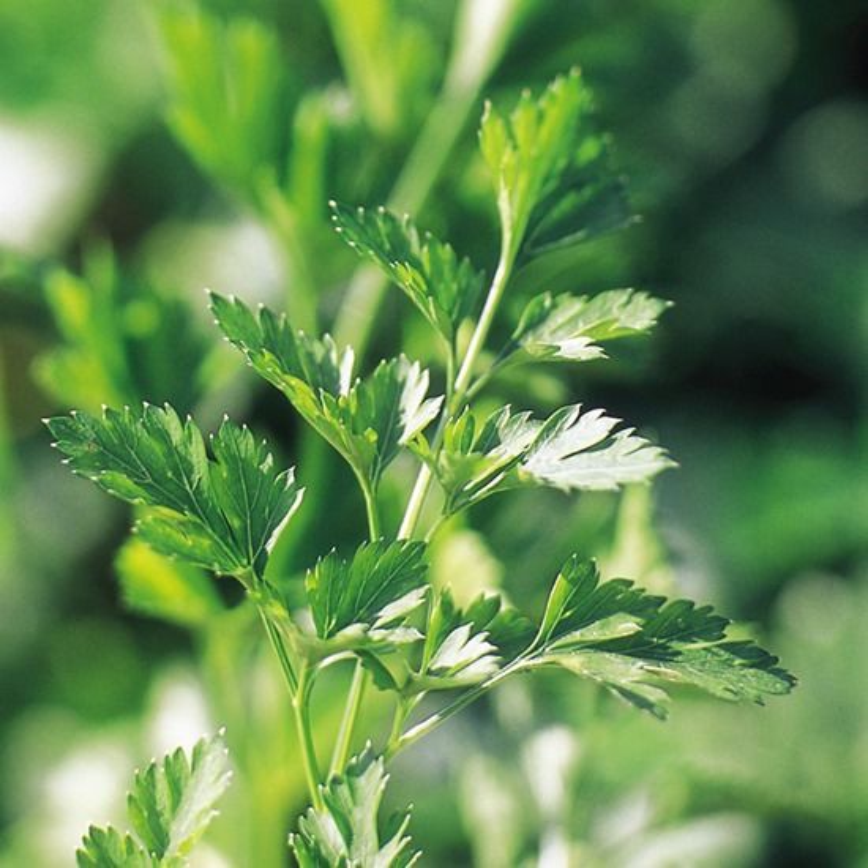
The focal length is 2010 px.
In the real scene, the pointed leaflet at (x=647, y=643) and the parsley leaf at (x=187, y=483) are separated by 68 mm, point to point.
